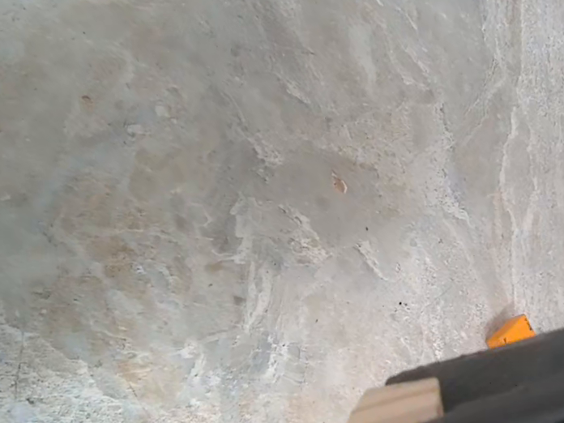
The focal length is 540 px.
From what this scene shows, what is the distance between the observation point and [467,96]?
14.91 inches

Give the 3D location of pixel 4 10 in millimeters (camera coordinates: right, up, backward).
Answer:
(-108, 73, -278)

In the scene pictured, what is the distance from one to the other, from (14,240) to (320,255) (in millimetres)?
131

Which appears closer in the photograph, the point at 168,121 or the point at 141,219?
the point at 141,219

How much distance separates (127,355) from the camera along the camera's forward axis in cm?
24.3

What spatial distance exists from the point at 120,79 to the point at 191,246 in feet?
0.253

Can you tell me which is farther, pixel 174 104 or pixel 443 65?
pixel 443 65

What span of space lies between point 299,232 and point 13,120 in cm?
12.5

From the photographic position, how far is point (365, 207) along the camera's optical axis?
1.031ft

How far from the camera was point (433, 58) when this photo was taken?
1.234 feet

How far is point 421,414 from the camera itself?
2.96 inches

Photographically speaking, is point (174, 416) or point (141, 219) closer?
point (174, 416)

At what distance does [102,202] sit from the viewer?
10.33 inches

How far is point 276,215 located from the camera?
0.957 feet

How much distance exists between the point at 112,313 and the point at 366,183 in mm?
150

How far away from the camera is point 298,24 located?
339mm

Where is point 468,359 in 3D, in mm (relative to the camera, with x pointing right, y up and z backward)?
(33, -24, -89)

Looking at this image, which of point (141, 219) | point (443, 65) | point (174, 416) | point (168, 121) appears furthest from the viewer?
point (443, 65)

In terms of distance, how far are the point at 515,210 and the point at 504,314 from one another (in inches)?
2.96

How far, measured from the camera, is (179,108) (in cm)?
29.2

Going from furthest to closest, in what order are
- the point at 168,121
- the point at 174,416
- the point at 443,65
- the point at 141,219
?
the point at 443,65 > the point at 168,121 > the point at 141,219 > the point at 174,416

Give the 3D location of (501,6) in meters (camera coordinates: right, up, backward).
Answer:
(0.171, 0.146, -0.427)

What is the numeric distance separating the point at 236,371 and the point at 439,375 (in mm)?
179
